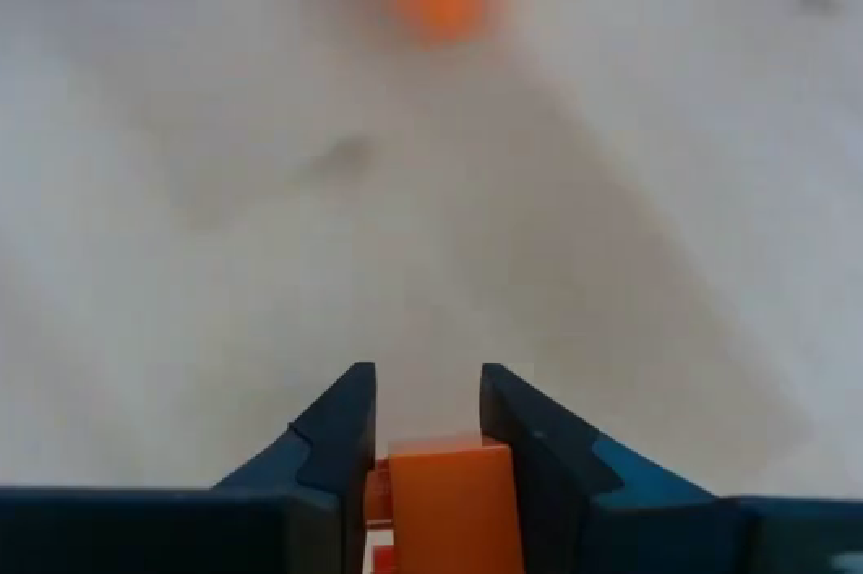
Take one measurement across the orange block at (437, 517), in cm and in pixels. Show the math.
Real size ≈ 1.9 cm
Edge pixels: (392, 522), (516, 509)
Size in pixels = √((516 − 392)² + (522 − 509)²) = 125 px
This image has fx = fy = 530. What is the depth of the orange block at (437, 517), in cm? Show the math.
Depth = focal length × real size ÷ size in pixels = 530 × 1.9 ÷ 125 = 8.1 cm
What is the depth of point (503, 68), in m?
0.13
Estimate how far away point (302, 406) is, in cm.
13.6
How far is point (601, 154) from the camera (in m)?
0.13
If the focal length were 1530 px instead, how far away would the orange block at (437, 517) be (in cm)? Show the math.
Depth = focal length × real size ÷ size in pixels = 1530 × 1.9 ÷ 125 = 23.3 cm
